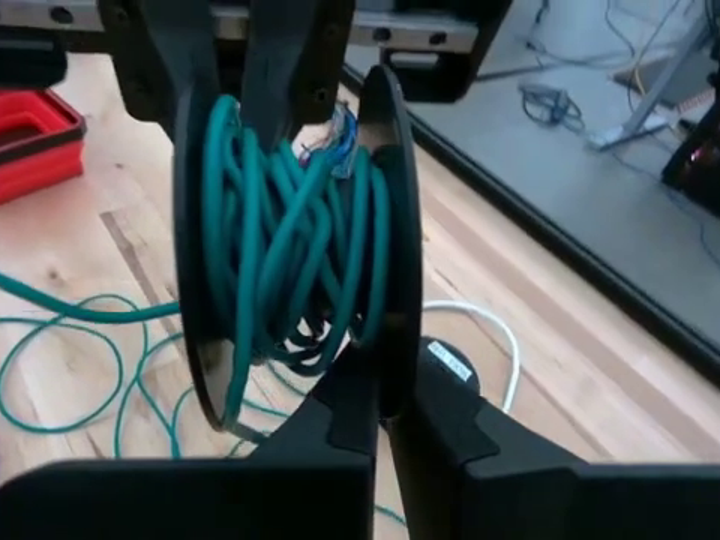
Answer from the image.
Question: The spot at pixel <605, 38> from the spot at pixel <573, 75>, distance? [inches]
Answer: ~32.9 in

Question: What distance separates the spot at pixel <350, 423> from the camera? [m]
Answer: ~0.066 m

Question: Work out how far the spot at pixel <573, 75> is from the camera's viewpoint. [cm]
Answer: ~293.8 cm

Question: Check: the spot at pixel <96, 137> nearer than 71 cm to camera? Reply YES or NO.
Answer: YES

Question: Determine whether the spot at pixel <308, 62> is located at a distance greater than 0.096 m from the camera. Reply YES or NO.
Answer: YES

